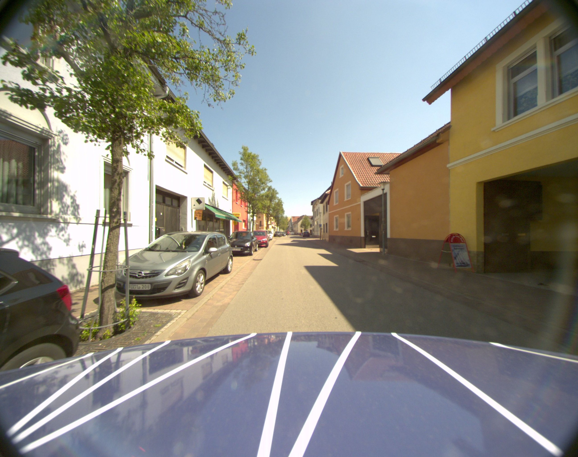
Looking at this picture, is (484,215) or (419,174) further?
(419,174)

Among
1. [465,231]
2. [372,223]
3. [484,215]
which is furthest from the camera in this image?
[372,223]

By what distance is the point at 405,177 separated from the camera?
11.2 m

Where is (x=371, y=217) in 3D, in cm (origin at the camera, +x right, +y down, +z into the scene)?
(692, -114, 1729)

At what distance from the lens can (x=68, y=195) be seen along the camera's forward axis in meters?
4.87

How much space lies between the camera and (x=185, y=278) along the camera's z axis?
4.20 meters

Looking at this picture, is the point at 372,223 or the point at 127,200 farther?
the point at 372,223

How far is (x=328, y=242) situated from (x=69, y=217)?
77.2 feet

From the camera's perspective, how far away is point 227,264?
720cm

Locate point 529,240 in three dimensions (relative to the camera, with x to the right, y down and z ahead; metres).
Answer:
(8.72, 0.35, 7.39)

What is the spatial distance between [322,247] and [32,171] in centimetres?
1768

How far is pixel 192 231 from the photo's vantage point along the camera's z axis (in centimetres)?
1173

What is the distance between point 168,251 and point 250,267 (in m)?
3.88

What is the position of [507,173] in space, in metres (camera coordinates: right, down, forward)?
(6.68, -1.75, 6.25)

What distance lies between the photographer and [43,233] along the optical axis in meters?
4.36

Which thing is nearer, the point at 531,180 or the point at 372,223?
the point at 531,180

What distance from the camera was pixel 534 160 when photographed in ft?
18.3

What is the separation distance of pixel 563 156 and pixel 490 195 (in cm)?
230

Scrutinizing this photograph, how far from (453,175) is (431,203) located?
1524 mm

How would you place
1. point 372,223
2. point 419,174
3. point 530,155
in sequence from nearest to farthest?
point 530,155 → point 419,174 → point 372,223

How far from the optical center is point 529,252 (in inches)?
291

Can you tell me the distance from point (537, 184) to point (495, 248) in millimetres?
2988

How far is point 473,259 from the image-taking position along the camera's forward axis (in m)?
7.33
